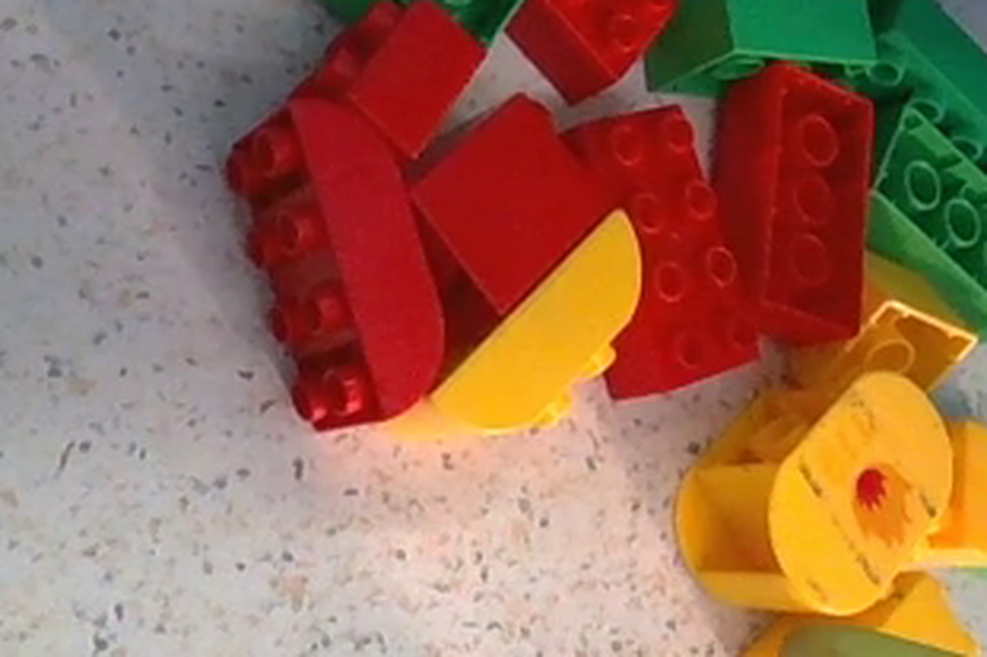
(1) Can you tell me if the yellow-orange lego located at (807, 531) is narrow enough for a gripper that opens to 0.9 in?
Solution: No
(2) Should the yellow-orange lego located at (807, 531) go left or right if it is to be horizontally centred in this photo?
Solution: Left
